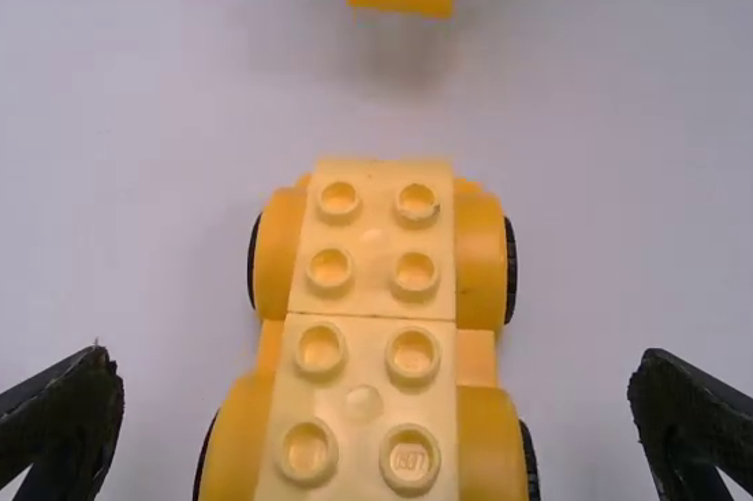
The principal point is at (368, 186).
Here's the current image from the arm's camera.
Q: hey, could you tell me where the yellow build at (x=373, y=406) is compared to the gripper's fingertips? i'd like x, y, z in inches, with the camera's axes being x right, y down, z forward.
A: 0.0, 0.1, -0.2
